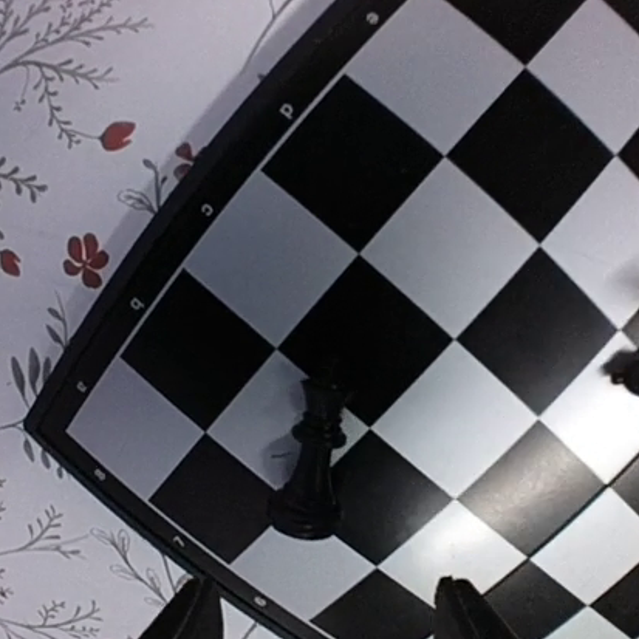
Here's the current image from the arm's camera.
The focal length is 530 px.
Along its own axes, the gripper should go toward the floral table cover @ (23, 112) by 100 mm left and 92 mm up.
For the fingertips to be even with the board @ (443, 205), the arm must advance 61 mm.
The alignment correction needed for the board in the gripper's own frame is 27 mm right and 63 mm up.
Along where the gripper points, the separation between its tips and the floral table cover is 97 mm.
